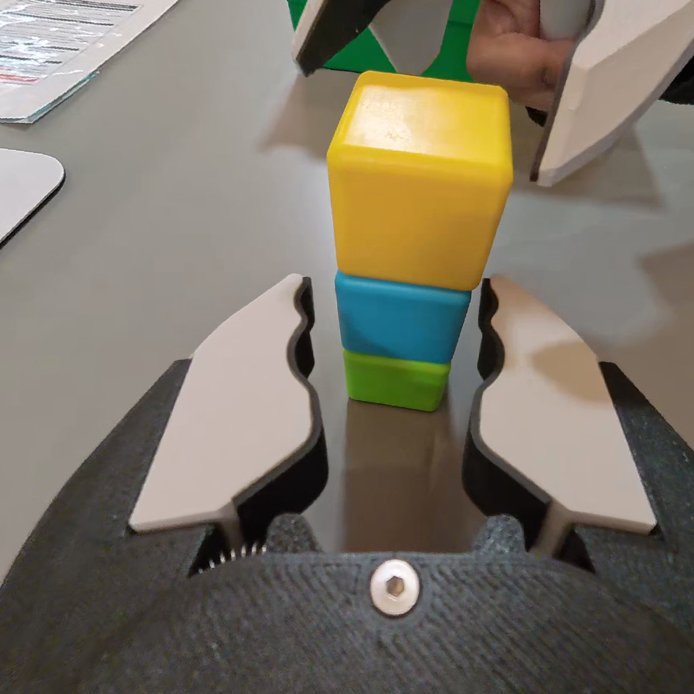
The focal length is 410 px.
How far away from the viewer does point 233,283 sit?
0.23 metres

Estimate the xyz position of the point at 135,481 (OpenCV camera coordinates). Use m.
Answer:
(-0.033, 0.021, 0.074)

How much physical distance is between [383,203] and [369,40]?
0.32m

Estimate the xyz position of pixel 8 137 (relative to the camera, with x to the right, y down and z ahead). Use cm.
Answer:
(-23.1, -14.9, 31.2)

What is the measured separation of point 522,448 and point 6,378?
9.00 inches

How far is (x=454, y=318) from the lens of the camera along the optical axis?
121mm

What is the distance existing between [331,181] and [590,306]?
0.601 feet

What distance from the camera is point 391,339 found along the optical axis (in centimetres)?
13.8

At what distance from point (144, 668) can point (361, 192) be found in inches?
3.33

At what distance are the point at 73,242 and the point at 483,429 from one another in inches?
10.43

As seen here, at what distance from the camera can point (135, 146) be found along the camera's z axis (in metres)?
0.30

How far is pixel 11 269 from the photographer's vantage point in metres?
0.25

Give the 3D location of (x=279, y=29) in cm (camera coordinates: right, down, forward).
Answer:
(-6.5, -32.5, 40.3)

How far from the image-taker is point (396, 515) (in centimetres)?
16.7

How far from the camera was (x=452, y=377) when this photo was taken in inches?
7.67

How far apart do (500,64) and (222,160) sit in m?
0.20

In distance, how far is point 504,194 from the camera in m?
0.08

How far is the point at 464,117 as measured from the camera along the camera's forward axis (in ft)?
0.30
